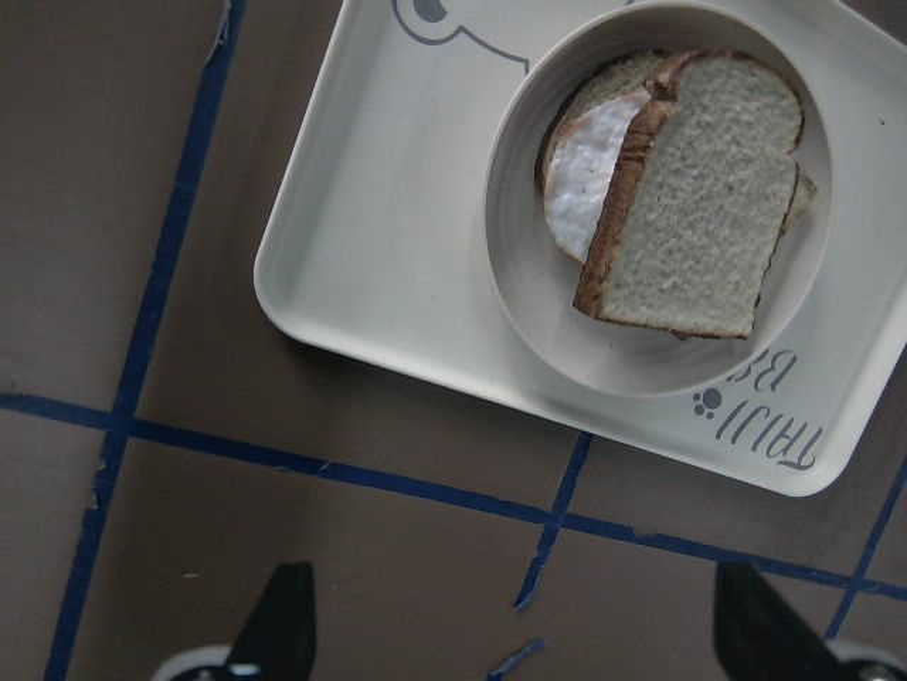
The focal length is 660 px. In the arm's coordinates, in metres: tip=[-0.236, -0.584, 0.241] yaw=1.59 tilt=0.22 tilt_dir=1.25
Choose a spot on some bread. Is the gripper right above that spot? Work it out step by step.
Bread: at (703, 213)
Spot straight below the gripper: (400, 372)
Error right in the picture ≈ 0.141 m
Error up in the picture ≈ 0.086 m
Picture right, in the arm's axes = (cos(yaw), sin(yaw)) = (cos(1.59), sin(1.59)) = (-0.019, 1.000)
Picture up, in the arm's axes = (-sin(yaw), cos(yaw)) = (-1.000, -0.019)
Move = error right * picture right + error up * picture up = 0.141 * (-0.019, 1.000) + 0.086 * (-1.000, -0.019) = (-0.089, 0.139) m
Target = tip + move = (-0.236, -0.584) + (-0.089, 0.139) = (-0.325, -0.445) m
Distance to move = sqrt((-0.089)^2 + 0.139^2) = 0.165 m
Lined up (within 0.02 m)? 0.165 >= 0.02, so no
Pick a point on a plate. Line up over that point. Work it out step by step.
Plate: at (519, 256)
Spot straight below the gripper: (400, 372)
Error right in the picture ≈ 0.068 m
Error up in the picture ≈ 0.066 m
Picture right, in the arm's axes = (cos(yaw), sin(yaw)) = (cos(1.59), sin(1.59)) = (-0.019, 1.000)
Picture up, in the arm's axes = (-sin(yaw), cos(yaw)) = (-1.000, -0.019)
Move = error right * picture right + error up * picture up = 0.068 * (-0.019, 1.000) + 0.066 * (-1.000, -0.019) = (-0.067, 0.067) m
Target = tip + move = (-0.236, -0.584) + (-0.067, 0.067) = (-0.303, -0.517) m
Distance to move = sqrt((-0.067)^2 + 0.067^2) = 0.095 m
Lined up before the move (within 0.02 m)? 0.095 >= 0.02, so no
